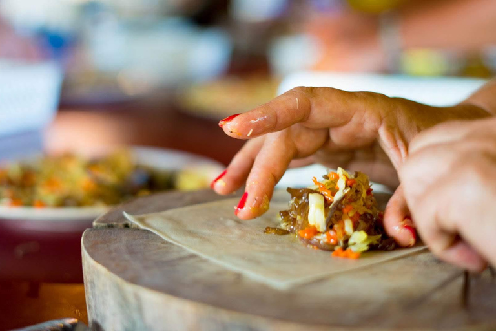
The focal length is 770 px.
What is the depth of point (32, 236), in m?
0.634
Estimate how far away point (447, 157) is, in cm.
40.0
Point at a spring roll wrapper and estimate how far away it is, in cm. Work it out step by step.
Pixel: (254, 245)
Endpoints: (124, 214), (424, 247)
Size in the image = √((424 - 124)² + (247 - 214)²) = 302 px
Physical size ≈ 18.1 cm
Depth = focal length · physical size / size in the image = 770 · 18.1 / 302 = 46.1 cm
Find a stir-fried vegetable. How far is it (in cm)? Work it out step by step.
Pixel: (340, 220)
Endpoints: (290, 203), (393, 240)
Size in the image = √((393 - 290)² + (240 - 203)²) = 109 px
Physical size ≈ 6.8 cm
Depth = focal length · physical size / size in the image = 770 · 6.8 / 109 = 48.0 cm
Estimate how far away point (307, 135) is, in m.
0.551
